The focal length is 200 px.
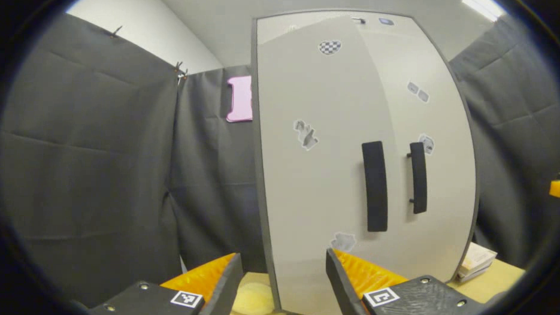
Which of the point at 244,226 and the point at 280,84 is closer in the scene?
the point at 280,84

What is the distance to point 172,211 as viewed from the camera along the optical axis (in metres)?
0.84

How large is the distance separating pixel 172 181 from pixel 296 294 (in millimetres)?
852

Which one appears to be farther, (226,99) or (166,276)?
(226,99)

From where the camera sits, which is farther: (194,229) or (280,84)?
(194,229)

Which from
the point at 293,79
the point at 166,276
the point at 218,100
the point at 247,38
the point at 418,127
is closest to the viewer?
the point at 418,127

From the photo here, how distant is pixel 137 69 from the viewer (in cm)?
75.6

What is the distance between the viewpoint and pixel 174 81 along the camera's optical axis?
105.8 centimetres

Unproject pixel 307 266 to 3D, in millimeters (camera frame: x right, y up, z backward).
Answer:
(58, -263, -345)

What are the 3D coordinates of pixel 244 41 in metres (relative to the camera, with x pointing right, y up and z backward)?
(-0.520, 1.898, -2.241)

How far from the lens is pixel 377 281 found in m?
0.08

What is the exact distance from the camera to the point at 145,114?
812mm

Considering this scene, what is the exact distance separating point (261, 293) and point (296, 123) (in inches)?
24.60

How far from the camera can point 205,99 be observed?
3.455 ft

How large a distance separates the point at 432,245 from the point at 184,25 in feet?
9.84

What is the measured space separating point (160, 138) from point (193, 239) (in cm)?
63.4

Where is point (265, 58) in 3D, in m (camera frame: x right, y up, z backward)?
(-0.037, 0.283, -0.422)

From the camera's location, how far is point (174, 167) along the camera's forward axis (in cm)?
91.8

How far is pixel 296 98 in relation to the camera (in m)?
0.38

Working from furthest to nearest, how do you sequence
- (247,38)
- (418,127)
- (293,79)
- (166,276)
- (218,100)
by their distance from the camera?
1. (247,38)
2. (218,100)
3. (166,276)
4. (293,79)
5. (418,127)

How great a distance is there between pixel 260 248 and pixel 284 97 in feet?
2.60

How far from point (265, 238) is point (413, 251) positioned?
327mm

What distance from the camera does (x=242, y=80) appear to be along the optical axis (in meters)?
1.07
